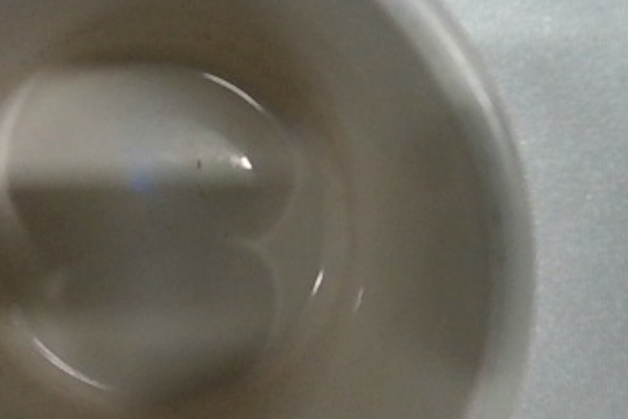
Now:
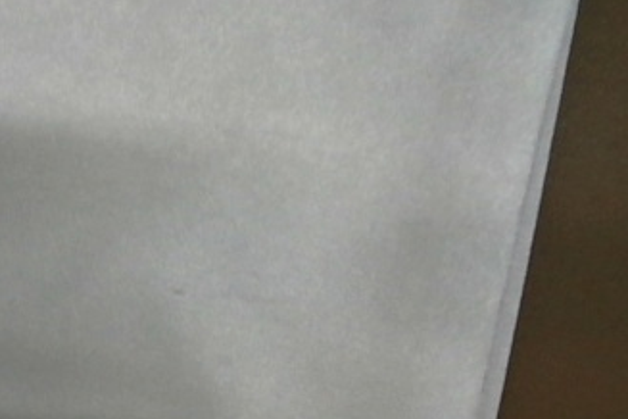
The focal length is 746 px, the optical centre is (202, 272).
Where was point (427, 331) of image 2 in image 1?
out of view
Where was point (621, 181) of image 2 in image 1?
out of view
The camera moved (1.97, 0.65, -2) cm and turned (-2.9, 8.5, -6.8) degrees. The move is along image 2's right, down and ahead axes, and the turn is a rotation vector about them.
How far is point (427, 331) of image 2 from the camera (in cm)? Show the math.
In image 1: out of view, so can't triangulate
Depth ≈ 18.9 cm
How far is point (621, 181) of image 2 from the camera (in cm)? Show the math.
In image 1: out of view, so can't triangulate
Depth ≈ 19.2 cm
